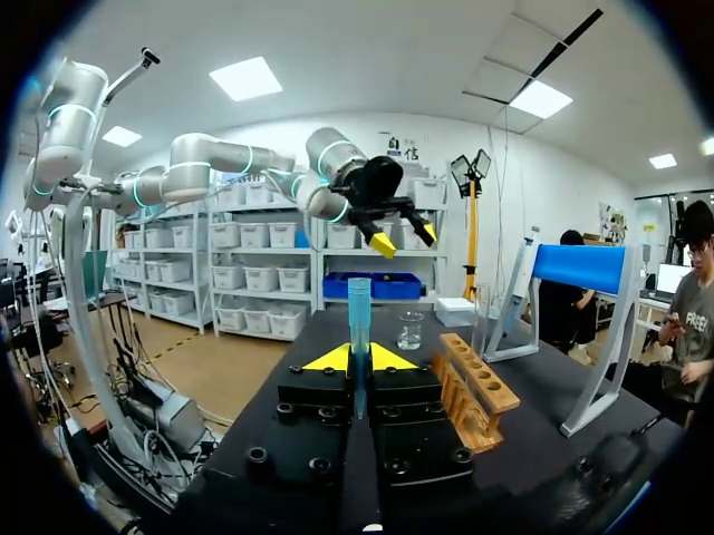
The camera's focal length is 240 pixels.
The slim blue pipette at [357, 318] has a depth from the camera of 0.4 feet.
The spot at [476, 159] and the slim blue pipette at [357, 318] sit about 6.5 feet from each other.
The scene depth at the spot at [457, 266] is 8.2 feet.
The estimated depth of the rack at [474, 383] from the camera is 0.8 feet.
Relative to the camera, the spot at [296, 116] sits at a depth of 8.1 feet.
The camera sees the spot at [509, 295] at a depth of 1.4 feet.
